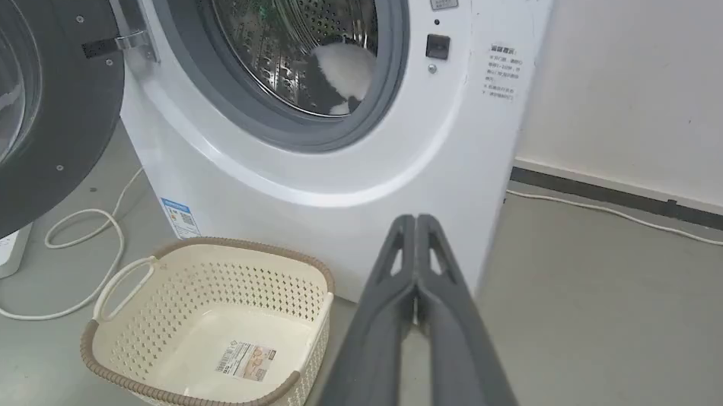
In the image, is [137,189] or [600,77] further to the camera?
[137,189]

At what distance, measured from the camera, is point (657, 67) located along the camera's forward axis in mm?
674

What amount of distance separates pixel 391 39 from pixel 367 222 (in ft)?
0.80

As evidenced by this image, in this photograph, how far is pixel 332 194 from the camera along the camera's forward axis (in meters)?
0.54

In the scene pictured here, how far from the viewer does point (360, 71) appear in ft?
2.19

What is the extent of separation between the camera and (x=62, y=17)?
1.484 feet

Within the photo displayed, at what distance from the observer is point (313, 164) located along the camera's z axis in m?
0.53

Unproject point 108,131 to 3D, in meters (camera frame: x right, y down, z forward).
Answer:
(-0.345, -0.099, 0.543)

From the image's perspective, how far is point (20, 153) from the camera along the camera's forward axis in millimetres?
480

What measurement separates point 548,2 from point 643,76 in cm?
61.0

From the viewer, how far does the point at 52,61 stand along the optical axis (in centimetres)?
46.1

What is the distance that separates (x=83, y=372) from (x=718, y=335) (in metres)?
1.10

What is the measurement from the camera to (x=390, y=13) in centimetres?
35.8

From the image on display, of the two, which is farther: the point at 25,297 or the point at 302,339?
the point at 25,297

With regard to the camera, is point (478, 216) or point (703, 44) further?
point (703, 44)

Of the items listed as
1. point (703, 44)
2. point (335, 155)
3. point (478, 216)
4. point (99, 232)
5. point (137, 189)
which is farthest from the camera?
point (137, 189)

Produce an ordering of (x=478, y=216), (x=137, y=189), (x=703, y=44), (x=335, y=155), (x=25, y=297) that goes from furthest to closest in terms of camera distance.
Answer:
1. (x=137, y=189)
2. (x=25, y=297)
3. (x=703, y=44)
4. (x=335, y=155)
5. (x=478, y=216)

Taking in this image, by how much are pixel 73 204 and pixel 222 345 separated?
62.3 centimetres

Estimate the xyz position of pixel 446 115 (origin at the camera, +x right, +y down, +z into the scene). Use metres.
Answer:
(0.091, -0.095, 0.393)

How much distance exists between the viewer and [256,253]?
621mm

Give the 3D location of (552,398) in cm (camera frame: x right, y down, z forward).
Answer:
(29.9, 30.9, 54.5)

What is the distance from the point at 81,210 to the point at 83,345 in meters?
0.59

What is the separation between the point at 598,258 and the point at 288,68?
750 millimetres
